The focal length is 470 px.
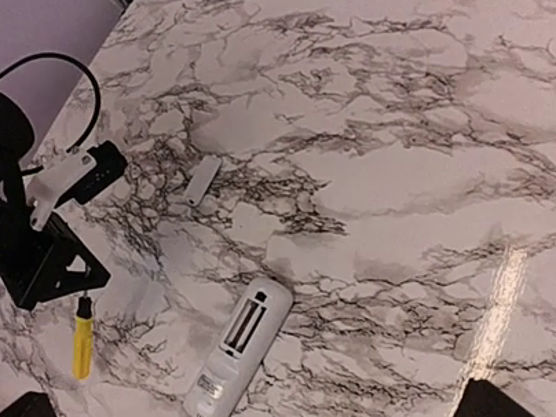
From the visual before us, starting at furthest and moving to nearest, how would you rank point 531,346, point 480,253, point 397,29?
1. point 397,29
2. point 480,253
3. point 531,346

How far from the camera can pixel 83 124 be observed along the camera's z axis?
0.680m

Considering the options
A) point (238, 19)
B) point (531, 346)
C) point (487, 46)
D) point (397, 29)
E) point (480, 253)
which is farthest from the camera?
point (238, 19)

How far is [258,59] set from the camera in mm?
572

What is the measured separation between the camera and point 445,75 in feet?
1.478

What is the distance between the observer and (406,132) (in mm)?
443

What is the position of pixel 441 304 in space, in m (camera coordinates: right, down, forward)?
(0.132, 0.078, 0.364)

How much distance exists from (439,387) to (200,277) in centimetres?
25.3

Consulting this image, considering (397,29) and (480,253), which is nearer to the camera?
(480,253)

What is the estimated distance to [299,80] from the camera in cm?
52.8

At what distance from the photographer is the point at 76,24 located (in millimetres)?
784

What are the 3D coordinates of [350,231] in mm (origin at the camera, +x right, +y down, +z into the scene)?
(65, 21, 425)

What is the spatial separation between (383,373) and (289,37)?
408 mm

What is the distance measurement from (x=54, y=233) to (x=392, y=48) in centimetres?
38.9

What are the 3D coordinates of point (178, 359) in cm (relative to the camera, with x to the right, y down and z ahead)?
(-9.5, 14.8, 44.0)

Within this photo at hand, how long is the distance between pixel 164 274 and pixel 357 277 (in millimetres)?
207

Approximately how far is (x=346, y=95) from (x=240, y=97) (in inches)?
5.29

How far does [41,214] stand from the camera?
32.5cm

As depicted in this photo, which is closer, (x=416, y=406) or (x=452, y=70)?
(x=416, y=406)

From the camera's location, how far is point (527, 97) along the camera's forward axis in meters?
0.401

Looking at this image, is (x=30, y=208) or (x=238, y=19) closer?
(x=30, y=208)

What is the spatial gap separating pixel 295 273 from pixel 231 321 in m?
0.072

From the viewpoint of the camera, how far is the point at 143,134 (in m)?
0.603
